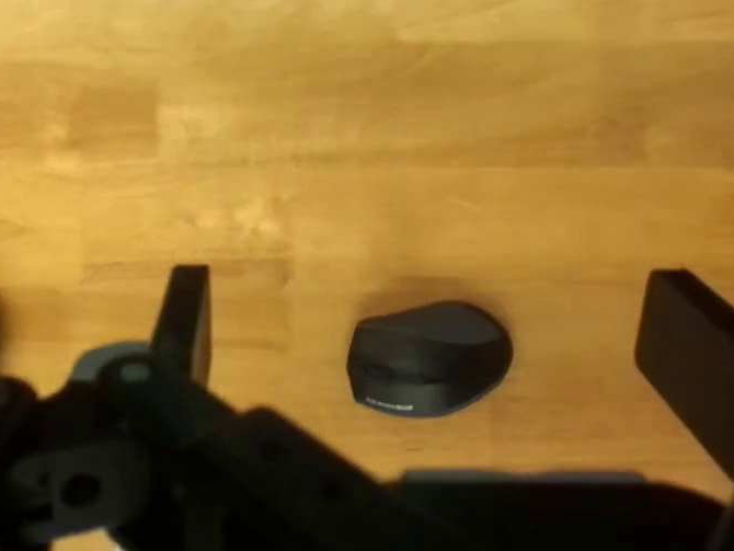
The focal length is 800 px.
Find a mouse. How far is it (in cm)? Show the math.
Position in the image: (428, 352)
Edges: (349, 379), (512, 343)
Size in the image = √((512 − 349)² + (379 − 343)²) = 167 px
Physical size ≈ 10.4 cm
Depth = focal length × physical size / size in the image = 800 × 10.4 / 167 = 49.8 cm
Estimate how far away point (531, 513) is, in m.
0.090
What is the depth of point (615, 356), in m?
0.521
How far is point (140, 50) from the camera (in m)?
0.488
